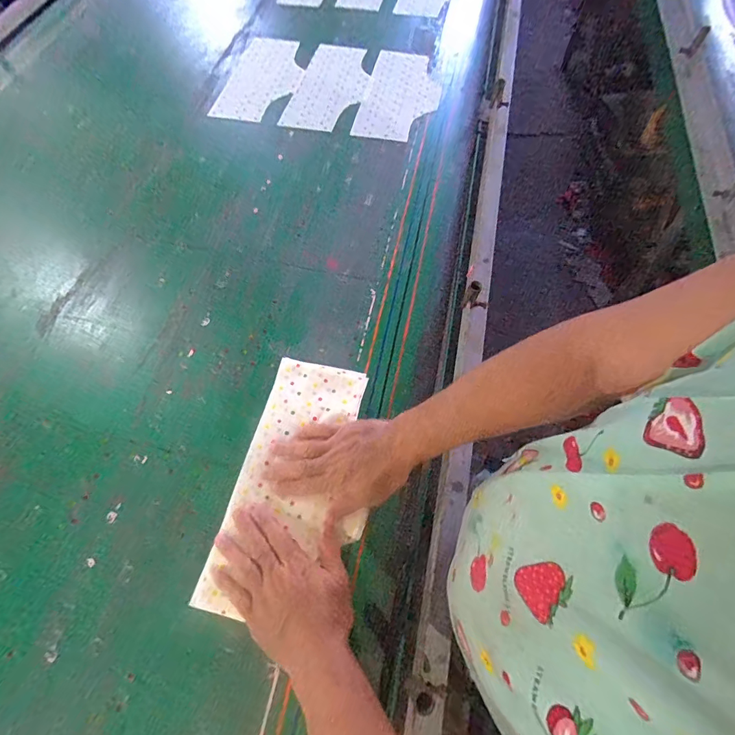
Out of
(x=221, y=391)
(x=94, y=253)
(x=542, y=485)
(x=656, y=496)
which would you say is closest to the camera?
(x=656, y=496)

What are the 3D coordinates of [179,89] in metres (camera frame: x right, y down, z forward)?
(-0.443, -0.657, 0.970)

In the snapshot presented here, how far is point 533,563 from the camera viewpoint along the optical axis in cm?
31.7

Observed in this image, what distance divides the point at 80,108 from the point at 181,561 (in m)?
1.051

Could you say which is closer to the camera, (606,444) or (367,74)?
(606,444)

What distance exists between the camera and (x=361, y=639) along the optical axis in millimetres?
454

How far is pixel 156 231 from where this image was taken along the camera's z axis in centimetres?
75.1

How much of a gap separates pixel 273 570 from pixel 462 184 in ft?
2.524

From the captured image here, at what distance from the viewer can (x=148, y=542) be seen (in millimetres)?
525

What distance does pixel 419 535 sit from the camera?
0.529 meters

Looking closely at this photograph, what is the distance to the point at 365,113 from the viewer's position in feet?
2.988

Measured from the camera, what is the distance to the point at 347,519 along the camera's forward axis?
52.0 cm

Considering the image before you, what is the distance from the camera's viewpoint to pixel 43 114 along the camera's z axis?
0.928 meters

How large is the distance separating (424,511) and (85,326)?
0.608m

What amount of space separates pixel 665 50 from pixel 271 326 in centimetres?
117.4

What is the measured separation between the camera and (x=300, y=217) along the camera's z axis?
2.507ft

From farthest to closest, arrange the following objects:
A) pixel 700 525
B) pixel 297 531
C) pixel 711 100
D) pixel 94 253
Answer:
pixel 711 100 > pixel 94 253 > pixel 297 531 > pixel 700 525

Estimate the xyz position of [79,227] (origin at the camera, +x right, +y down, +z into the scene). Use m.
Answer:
(-0.542, -0.264, 0.774)

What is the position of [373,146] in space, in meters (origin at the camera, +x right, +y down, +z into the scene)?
(0.013, -0.461, 0.856)

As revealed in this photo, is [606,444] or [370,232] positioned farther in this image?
[370,232]

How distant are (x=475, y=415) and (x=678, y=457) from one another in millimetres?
218

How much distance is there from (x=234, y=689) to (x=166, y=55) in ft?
4.331

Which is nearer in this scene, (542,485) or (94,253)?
(542,485)
